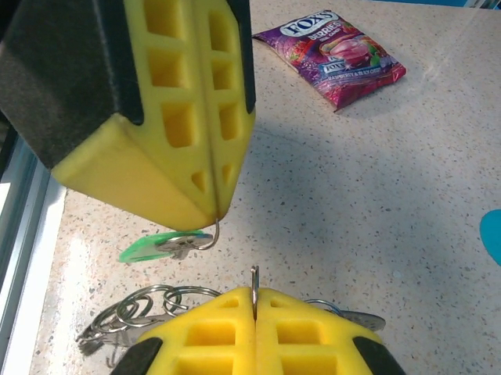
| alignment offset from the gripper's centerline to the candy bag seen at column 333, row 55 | right 9.5 cm; up 5.6 cm |
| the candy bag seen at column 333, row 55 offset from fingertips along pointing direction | 33.5 cm |
